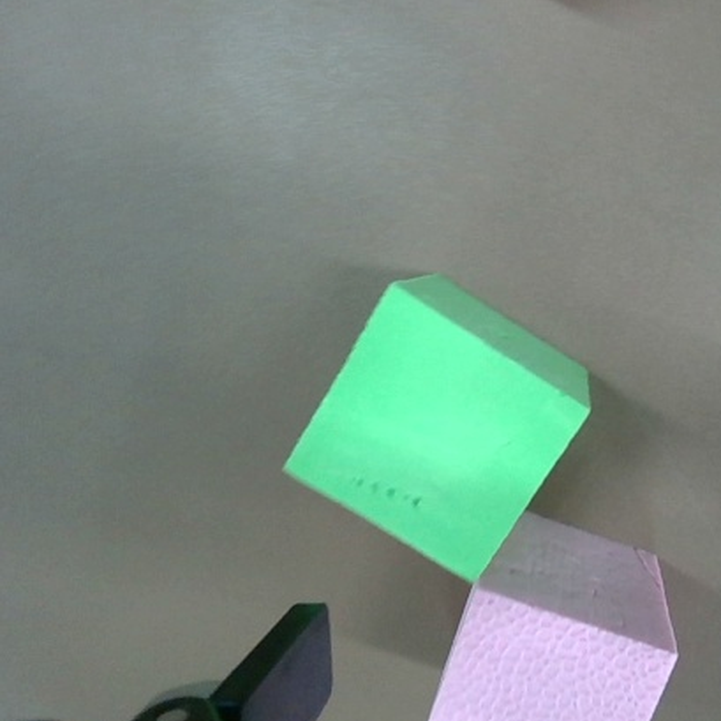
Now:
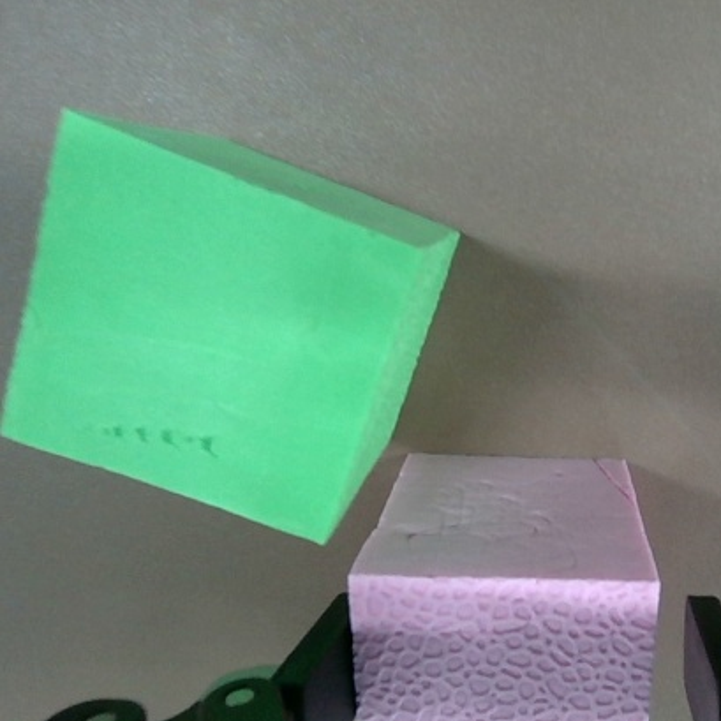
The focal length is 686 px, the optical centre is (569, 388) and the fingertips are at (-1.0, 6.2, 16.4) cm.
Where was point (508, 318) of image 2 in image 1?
[607, 435]
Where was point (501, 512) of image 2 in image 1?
[572, 571]
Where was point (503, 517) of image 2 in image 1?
[573, 575]
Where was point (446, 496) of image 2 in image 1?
[536, 547]
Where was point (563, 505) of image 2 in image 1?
[614, 578]
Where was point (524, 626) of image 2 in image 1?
[579, 657]
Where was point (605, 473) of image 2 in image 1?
[642, 561]
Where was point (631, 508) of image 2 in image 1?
[660, 595]
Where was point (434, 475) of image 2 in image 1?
[529, 529]
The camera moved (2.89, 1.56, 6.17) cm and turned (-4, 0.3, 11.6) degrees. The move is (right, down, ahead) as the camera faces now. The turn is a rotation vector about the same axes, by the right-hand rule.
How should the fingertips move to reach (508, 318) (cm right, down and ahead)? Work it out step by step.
Match in image 1: (607, 435)
Lens distortion: small
Without the rotation = (607, 435) rotated by (4, -0.3, -11.6) degrees = (607, 379)
Shift in x = 607 − 508 = 99 px
Pixels from centre = 607 − 569 = 38 px
Depth = (focal length × move right − pixels from centre × move ahead) / shift = (686 × 2.89 − 38 × 6.17) / 99 = (1982.54 − 234.46) / 99 = 1748.08 / 99 = 17.7 cm
Right of the camera = (x − centre x) × depth / focal length = (508 − 569) × 17.7 / 686 = -1.6 cm
Down from the camera = (y − centre y) × depth / focal length = (318 − 388) × 17.7 / 686 = -1.8 cm
From the fingertips = (right, down, depth) − fingertips = (-1.6, -1.8, 17.7) − (-1.0, 6.2, 16.4) = (-0.6, -8.0, 1.3) cm
Between the fingers? no
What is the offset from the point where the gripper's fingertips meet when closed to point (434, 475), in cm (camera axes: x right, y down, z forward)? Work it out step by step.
Match in image 1: (529, 529)
Lens distortion: small
Without the rotation = (529, 529) rotated by (4, -0.3, -11.6) degrees = (550, 485)
Shift in x = 550 − 434 = 116 px
Pixels from centre = 550 − 569 = -19 px
Depth = (focal length × move right − pixels from centre × move ahead) / shift = (686 × 2.89 − (-19) × 6.17) / 116 = (1982.54 − (-117.23)) / 116 = 2099.77 / 116 = 18.1 cm
Right of the camera = (x − centre x) × depth / focal length = (434 − 569) × 18.1 / 686 = -3.6 cm
Down from the camera = (y − centre y) × depth / focal length = (475 − 388) × 18.1 / 686 = 2.3 cm
From the fingertips = (right, down, depth) − fingertips = (-3.6, 2.3, 18.1) − (-1.0, 6.2, 16.4) = (-2.6, -3.9, 1.7) cm
Between the fingers? no
